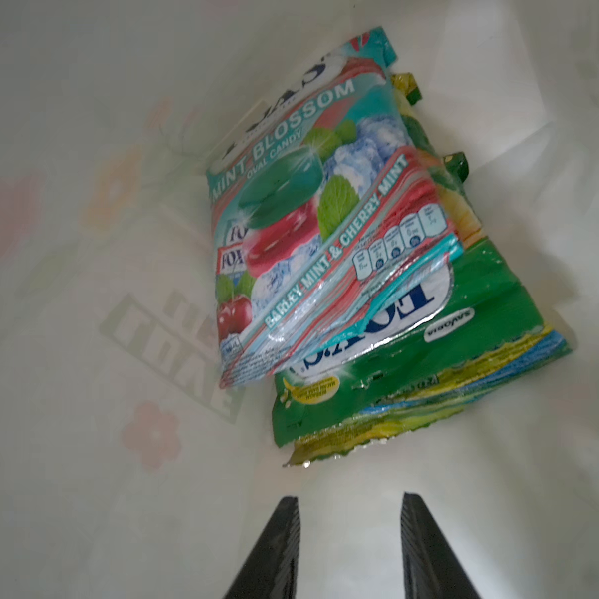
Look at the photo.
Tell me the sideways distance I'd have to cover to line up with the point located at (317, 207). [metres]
Left: 0.014 metres.

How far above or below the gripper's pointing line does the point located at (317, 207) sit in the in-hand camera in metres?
Up: 0.059 metres.

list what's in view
candy packets, patterned sheet, two gripper fingers

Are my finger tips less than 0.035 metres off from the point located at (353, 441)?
No.

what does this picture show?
A wrist-camera view of a Mint Blossom candy packet lying on top of green packaging, with two dark gripper fingers at the bottom edge.

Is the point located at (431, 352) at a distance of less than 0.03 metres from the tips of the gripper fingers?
No.

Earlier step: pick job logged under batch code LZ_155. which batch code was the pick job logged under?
LZ_155

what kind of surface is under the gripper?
A pale, shiny sheet with a faded floral print.

